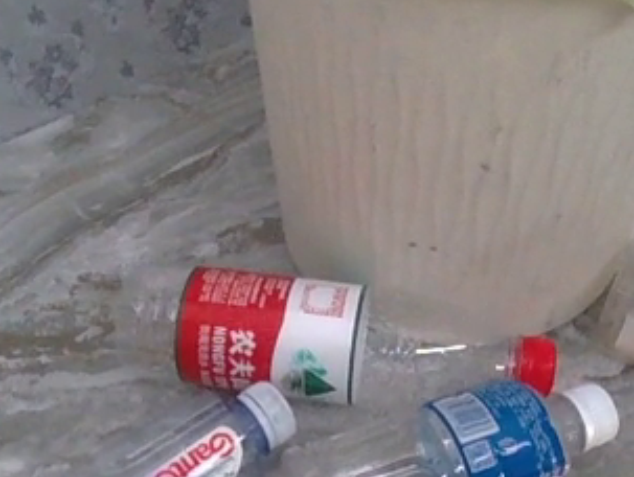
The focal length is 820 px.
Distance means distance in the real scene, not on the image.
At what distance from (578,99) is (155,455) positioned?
0.236 m

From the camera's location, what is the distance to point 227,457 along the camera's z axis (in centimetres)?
36.3

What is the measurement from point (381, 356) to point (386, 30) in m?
0.193

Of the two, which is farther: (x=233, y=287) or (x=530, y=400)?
(x=233, y=287)

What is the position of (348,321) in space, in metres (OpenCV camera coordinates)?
(0.016, 0.041, 0.403)

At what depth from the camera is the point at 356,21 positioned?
340 millimetres

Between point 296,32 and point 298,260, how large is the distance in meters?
0.166

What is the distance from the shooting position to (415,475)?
0.336m

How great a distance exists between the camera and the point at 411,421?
1.205ft

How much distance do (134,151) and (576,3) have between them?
0.379m

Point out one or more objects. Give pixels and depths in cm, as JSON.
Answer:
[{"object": "red-label bottle", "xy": [262, 331], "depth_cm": 40.5}, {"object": "blue-label bottle", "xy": [494, 457], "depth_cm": 34.6}]

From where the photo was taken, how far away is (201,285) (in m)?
0.419

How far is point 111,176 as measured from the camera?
58.8 centimetres

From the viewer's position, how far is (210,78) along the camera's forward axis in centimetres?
67.8

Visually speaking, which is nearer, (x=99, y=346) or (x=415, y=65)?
(x=415, y=65)

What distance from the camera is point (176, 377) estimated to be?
1.491ft

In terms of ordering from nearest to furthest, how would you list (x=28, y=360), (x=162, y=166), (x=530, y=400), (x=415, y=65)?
(x=415, y=65) < (x=530, y=400) < (x=28, y=360) < (x=162, y=166)

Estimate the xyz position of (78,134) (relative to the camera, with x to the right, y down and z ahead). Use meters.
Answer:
(-0.176, -0.075, 0.624)
